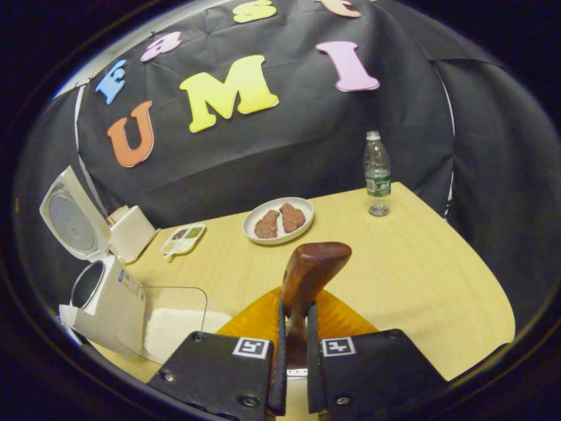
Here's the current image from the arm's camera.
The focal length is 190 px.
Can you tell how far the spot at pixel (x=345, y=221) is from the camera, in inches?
Roughly 17 inches
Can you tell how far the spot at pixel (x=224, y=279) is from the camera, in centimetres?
Roughly 37 centimetres
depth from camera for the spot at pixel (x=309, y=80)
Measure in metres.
Roughly 0.50 metres
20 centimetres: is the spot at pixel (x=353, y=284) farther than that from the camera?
Yes
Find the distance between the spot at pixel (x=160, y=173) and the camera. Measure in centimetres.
Roughly 67 centimetres
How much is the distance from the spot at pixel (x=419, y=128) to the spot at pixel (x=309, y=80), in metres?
Roughly 0.48 metres
